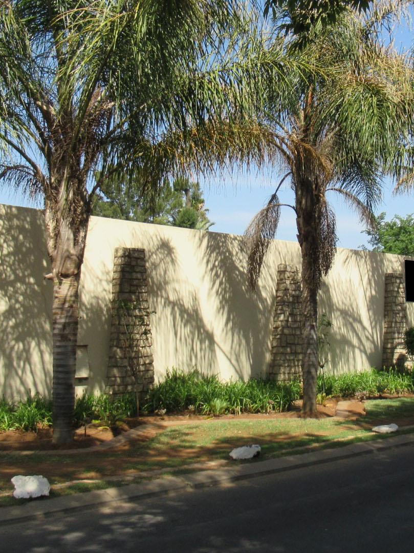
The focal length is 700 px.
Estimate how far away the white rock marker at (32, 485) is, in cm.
708.6
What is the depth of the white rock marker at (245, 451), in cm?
929.7
